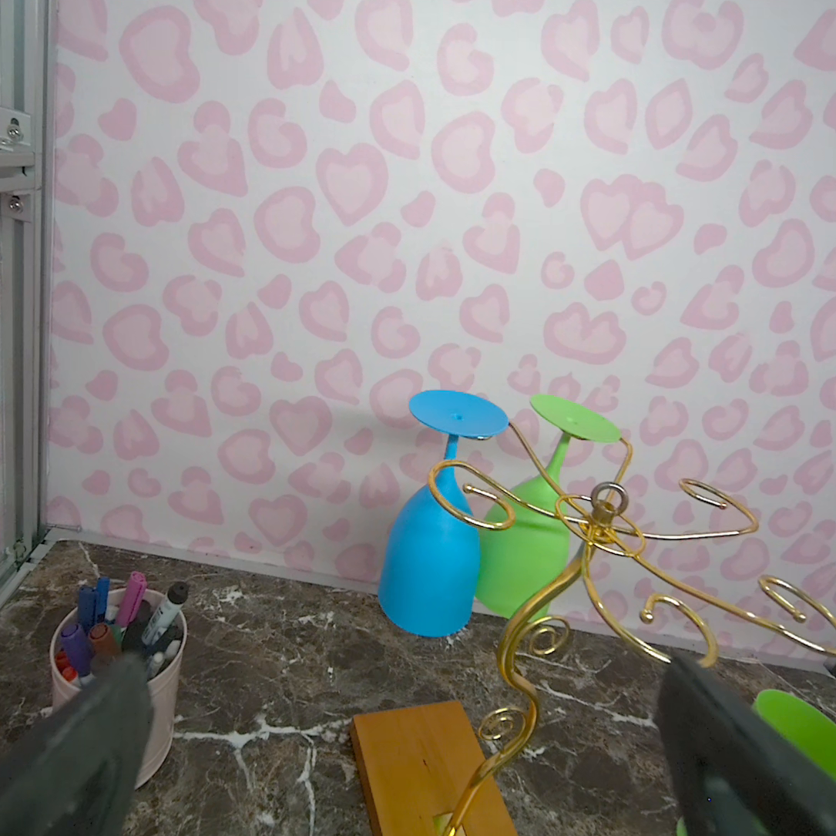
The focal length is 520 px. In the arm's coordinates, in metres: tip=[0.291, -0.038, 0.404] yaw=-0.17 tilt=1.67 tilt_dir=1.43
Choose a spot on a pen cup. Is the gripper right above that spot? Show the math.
Pen cup: at (169, 679)
Spot straight below the gripper: below the image
Error right in the image ≈ -0.103 m
Error up in the image ≈ 0.227 m
Image right, in the arm's axes = (cos(yaw), sin(yaw)) = (cos(-0.17), sin(-0.17)) = (0.986, -0.169)
Image up, in the arm's axes = (-sin(yaw), cos(yaw)) = (0.169, 0.986)
Move = error right * image right + error up * image up = -0.103 * (0.986, -0.169) + 0.227 * (0.169, 0.986) = (-0.063, 0.241) m
Goal = tip + move = (0.291, -0.038) + (-0.063, 0.241) = (0.228, 0.203) m
Distance to move = sqrt((-0.063)^2 + 0.241^2) = 0.249 m
Lined up (within 0.02 m)? 0.249 >= 0.02, so no
